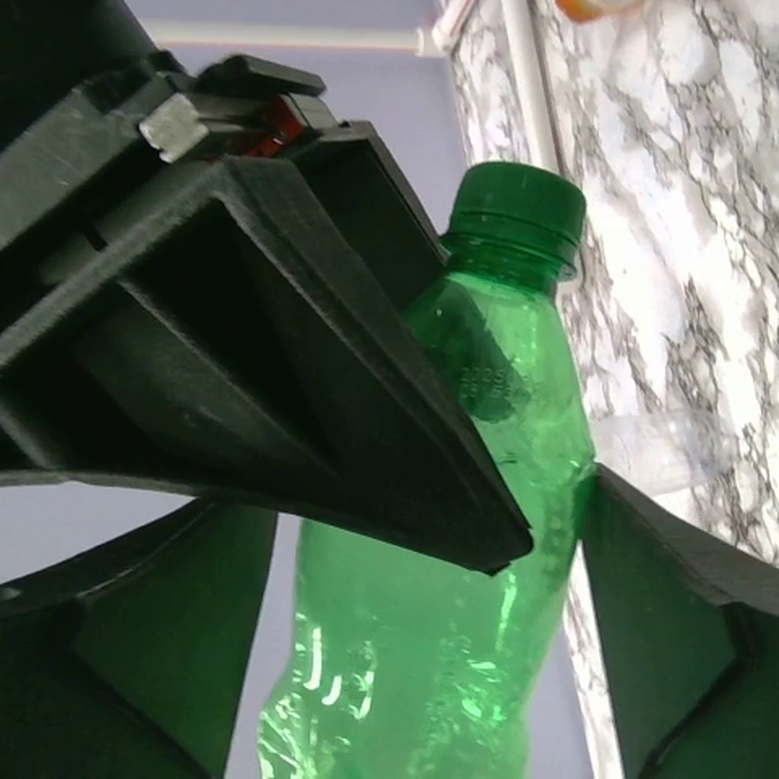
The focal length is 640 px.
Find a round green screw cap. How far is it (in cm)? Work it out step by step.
Position in the image: (521, 206)
Edges: (457, 198), (581, 230)
Size in pixels = √((581 − 457)² + (230 − 198)²) = 128 px
Physical size ≈ 2.8 cm
Distance = focal length × physical size ÷ size in pixels = 640 × 2.8 ÷ 128 = 14.0 cm
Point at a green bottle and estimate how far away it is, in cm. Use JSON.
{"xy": [416, 661], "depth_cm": 13.3}
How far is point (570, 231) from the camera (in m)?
0.138
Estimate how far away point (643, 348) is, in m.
0.564
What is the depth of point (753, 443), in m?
0.465
